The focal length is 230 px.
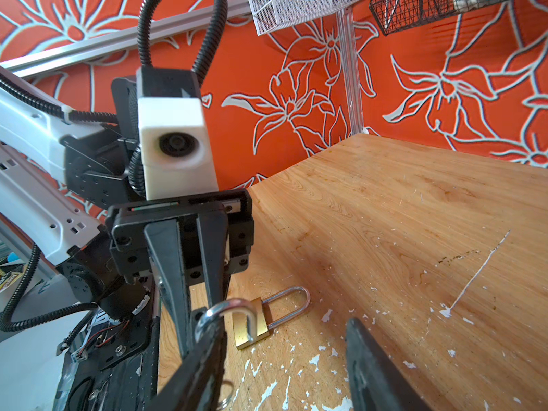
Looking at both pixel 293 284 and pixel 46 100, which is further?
pixel 293 284

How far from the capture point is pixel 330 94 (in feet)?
2.56

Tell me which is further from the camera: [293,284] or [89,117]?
[293,284]

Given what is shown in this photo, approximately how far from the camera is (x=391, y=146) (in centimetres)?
65.3

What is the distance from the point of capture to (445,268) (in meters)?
0.31

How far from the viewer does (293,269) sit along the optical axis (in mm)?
398

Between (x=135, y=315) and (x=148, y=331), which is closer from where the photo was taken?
(x=148, y=331)

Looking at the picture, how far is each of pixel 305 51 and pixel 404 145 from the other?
0.40 meters

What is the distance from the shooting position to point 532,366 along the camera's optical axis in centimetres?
20.6

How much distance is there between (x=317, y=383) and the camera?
0.834ft

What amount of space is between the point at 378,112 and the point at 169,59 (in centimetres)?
63.4

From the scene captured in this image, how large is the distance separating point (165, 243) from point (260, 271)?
0.29 metres

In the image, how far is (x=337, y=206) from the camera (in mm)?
499

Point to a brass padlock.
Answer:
(261, 323)

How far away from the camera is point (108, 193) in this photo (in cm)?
25.0

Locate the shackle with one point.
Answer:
(228, 307)

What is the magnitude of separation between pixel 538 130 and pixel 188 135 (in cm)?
62.0

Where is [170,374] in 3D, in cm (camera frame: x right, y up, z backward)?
(-13.5, -20.8, -31.8)

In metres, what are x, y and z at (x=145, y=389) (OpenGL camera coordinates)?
(-0.164, -0.222, -0.314)
